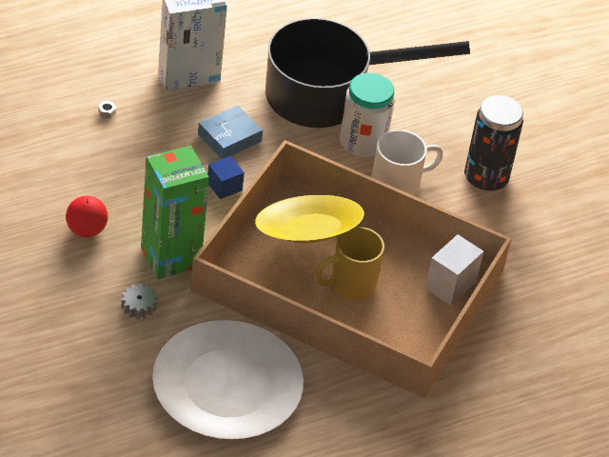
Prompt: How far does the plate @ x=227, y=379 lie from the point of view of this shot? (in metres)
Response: 3.09

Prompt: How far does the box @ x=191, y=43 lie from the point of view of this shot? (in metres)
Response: 3.44

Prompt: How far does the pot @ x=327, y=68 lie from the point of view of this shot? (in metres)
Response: 3.57

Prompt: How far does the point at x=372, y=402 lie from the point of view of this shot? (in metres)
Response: 3.09

